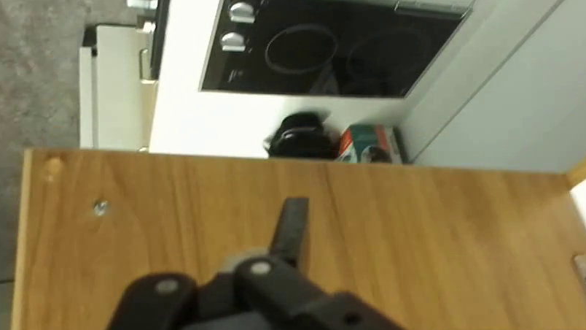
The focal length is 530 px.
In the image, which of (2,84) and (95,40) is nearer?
(95,40)

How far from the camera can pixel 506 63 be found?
3.460ft

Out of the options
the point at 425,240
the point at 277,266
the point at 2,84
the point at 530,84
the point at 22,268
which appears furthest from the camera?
the point at 2,84

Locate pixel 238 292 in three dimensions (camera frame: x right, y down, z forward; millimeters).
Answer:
(-11, 26, 114)

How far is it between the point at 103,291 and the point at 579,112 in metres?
0.872

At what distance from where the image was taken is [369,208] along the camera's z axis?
1.265 feet

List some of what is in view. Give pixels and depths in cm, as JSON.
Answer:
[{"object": "cooktop", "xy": [338, 43], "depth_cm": 110.9}]

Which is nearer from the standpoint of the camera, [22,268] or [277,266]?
[277,266]

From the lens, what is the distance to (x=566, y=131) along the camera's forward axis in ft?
3.048

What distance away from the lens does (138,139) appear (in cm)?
209.6

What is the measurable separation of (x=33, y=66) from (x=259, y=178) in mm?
2458

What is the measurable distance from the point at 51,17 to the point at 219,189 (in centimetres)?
219.1

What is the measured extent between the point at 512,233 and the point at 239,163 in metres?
0.236

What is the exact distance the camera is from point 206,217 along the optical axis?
332mm

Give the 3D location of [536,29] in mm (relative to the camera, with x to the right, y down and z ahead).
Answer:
(464, -258, 972)

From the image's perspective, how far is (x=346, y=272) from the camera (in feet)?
1.152

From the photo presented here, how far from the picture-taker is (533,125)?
3.291 ft

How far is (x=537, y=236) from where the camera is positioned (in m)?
0.441
